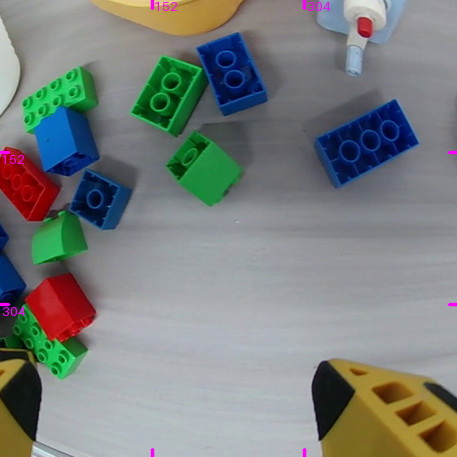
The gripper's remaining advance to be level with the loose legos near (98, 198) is 152 millimetres.
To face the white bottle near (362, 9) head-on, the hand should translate 92 millimetres right and 126 millimetres up.
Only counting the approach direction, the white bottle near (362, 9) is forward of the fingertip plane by 104 millimetres.
